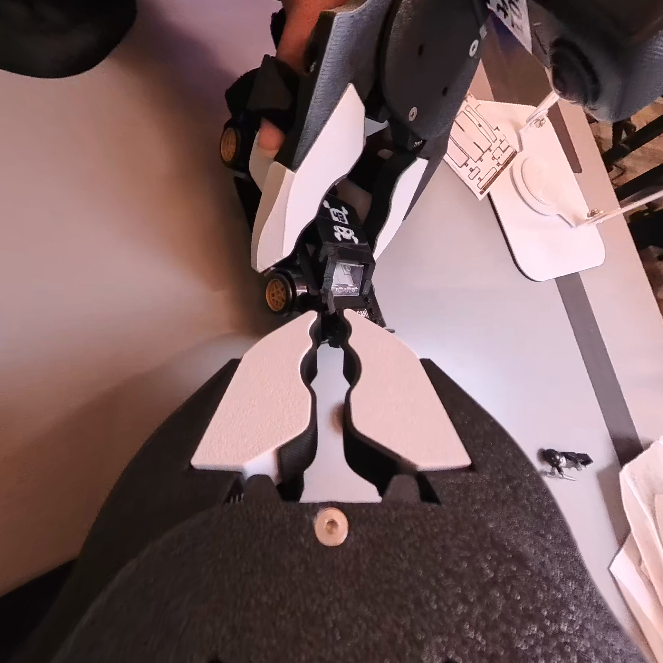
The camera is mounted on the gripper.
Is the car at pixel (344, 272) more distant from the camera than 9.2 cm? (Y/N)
Y

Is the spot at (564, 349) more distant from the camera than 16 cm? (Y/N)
Y

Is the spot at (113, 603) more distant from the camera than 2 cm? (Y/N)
Y

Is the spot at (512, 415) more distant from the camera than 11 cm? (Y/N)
Y

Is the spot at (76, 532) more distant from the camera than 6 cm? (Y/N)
Y

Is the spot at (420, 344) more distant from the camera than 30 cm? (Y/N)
N

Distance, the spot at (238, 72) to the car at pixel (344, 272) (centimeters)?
20.7

